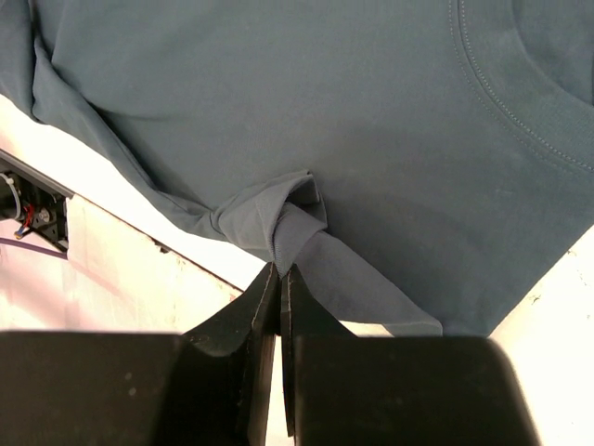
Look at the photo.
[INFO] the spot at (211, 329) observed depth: 3.0 in
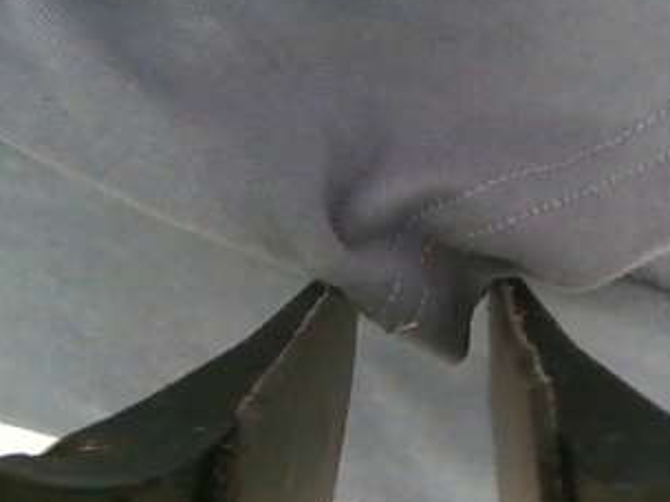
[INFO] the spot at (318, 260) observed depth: 6.1 in
